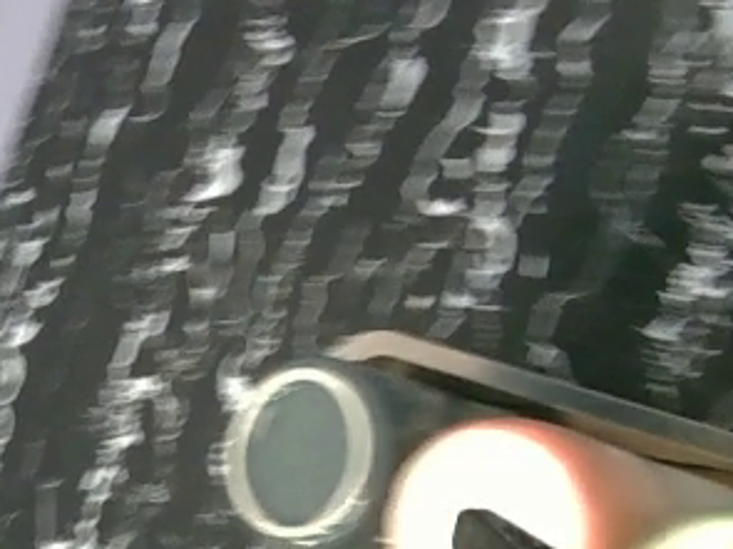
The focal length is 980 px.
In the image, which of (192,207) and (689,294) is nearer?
(689,294)

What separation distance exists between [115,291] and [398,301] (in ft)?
0.724

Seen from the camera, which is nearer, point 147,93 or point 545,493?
point 545,493

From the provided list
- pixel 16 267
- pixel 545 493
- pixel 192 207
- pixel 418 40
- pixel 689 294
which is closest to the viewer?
pixel 545 493

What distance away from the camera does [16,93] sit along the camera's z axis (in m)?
0.761

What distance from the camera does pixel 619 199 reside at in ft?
1.464

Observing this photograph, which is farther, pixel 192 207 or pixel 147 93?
pixel 147 93

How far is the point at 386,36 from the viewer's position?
54.9 centimetres

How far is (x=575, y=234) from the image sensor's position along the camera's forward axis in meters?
0.453

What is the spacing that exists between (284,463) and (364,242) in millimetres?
157

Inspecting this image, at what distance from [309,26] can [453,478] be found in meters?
0.326

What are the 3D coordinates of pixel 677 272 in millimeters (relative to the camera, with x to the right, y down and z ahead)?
(125, 0, 422)

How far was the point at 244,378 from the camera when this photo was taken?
54.2 centimetres

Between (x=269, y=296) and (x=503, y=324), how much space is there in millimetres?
145

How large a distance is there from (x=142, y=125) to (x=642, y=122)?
337 mm

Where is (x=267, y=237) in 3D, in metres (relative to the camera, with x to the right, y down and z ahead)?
(-0.057, -0.021, 0.560)

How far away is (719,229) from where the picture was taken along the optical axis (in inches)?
16.46

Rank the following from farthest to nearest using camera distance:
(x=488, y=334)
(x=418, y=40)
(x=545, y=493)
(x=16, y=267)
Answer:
(x=16, y=267), (x=418, y=40), (x=488, y=334), (x=545, y=493)

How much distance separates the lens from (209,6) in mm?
644

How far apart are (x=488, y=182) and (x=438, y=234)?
3.4 centimetres

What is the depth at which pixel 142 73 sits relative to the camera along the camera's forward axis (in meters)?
0.668

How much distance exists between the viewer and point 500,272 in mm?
468

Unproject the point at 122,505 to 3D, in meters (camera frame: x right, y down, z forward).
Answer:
(-0.148, 0.140, 0.570)
